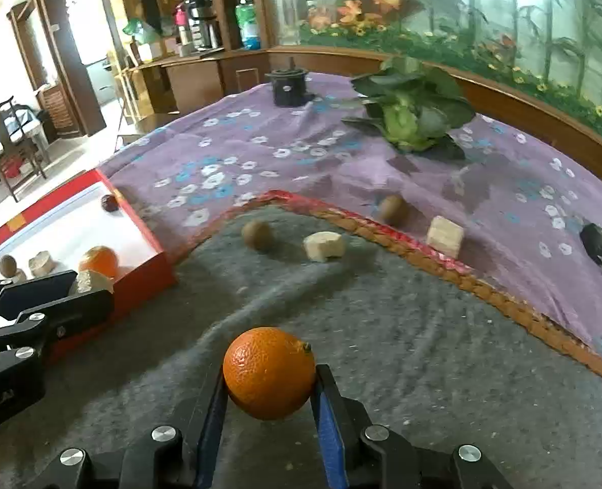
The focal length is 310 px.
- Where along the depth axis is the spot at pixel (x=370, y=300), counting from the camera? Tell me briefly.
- Estimated at 0.203 metres.
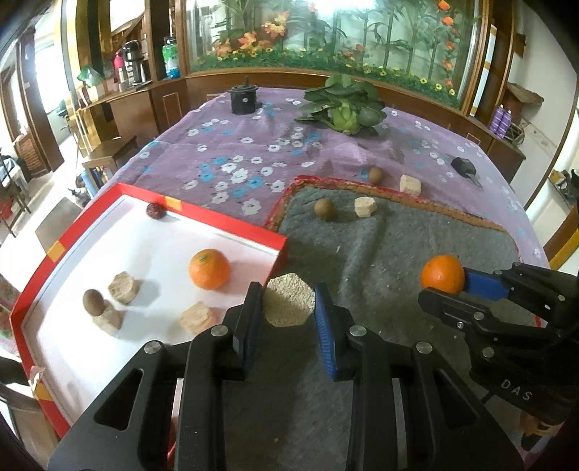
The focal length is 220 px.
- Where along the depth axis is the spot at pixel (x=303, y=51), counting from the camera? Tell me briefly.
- Estimated at 0.975 metres.
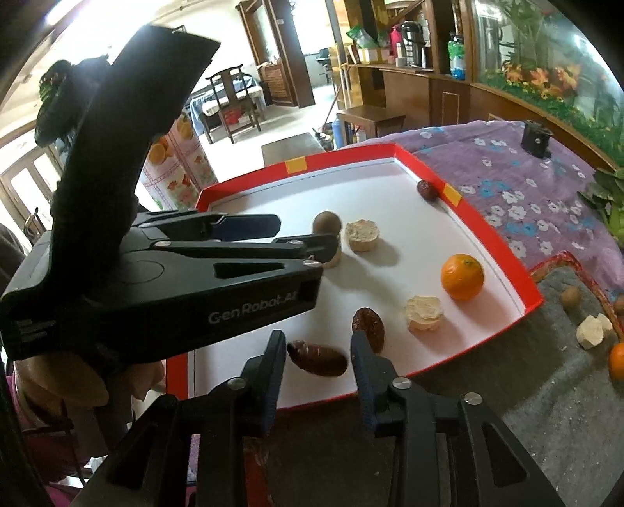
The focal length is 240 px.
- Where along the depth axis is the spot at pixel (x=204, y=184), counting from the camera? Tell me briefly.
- Estimated at 0.550 metres.
